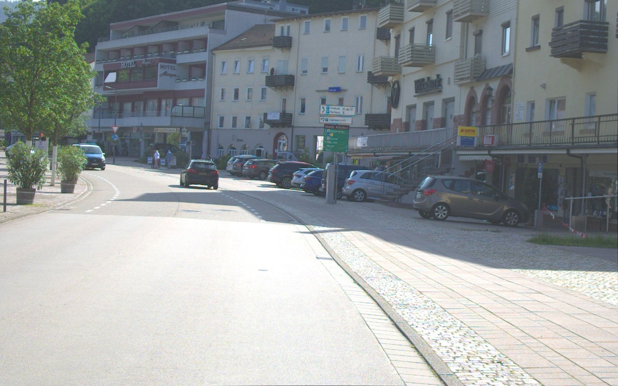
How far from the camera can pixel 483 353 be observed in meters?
9.68

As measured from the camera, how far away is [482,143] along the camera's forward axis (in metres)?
46.2

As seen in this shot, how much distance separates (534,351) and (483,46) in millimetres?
47831

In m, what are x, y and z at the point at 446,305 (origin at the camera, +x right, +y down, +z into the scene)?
(1.70, 1.40, 13.40)

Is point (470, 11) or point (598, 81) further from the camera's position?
point (470, 11)

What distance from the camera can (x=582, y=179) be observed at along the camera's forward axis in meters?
42.1

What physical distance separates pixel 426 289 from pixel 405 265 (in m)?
4.63

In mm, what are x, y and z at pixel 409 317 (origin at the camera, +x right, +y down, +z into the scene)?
(1138, 1403, 12176)

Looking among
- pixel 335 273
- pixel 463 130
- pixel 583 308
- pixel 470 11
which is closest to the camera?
pixel 583 308

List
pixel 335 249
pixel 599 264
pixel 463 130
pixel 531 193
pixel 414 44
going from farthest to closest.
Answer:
1. pixel 414 44
2. pixel 463 130
3. pixel 531 193
4. pixel 335 249
5. pixel 599 264

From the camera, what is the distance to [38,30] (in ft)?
130

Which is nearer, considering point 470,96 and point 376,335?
point 376,335

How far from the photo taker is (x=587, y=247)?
2636cm

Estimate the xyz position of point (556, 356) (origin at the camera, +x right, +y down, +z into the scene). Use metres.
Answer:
(2.17, 1.44, 9.57)

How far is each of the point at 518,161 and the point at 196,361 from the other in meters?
39.4

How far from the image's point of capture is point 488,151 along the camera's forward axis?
4591cm

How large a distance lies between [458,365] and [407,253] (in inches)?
539

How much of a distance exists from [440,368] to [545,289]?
23.9ft

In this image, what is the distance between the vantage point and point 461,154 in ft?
169

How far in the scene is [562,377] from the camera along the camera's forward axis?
852 centimetres

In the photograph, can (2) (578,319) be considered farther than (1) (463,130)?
No

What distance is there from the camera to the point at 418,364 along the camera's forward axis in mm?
9092

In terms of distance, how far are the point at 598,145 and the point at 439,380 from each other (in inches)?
1095
